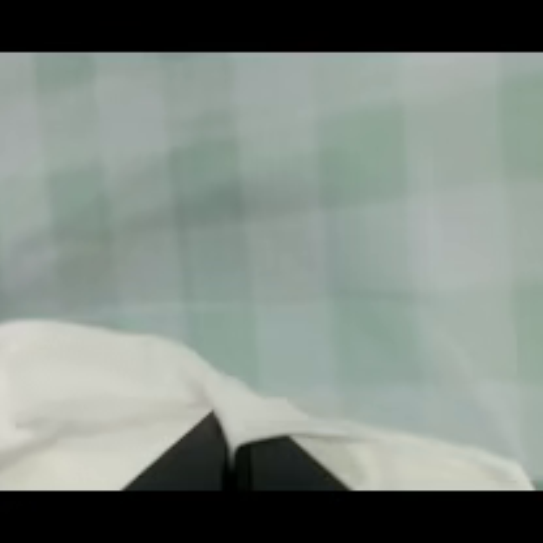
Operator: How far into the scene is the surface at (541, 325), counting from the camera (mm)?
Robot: 262 mm
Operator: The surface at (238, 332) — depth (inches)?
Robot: 12.1 in
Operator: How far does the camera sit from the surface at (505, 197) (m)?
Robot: 0.266 m
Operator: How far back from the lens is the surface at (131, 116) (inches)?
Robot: 12.6 in
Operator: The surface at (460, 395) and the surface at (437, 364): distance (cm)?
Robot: 1.7 cm
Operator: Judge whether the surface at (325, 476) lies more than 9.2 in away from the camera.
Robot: no
